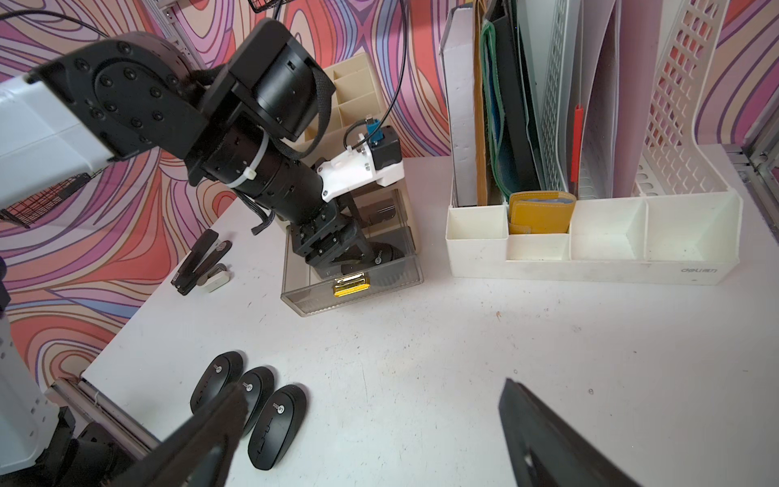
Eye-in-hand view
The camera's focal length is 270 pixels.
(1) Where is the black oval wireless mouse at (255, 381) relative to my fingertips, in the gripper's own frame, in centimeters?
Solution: left: 19.3, down: 28.7, forward: 23.1
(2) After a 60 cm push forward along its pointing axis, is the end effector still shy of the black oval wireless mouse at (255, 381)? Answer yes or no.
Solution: no
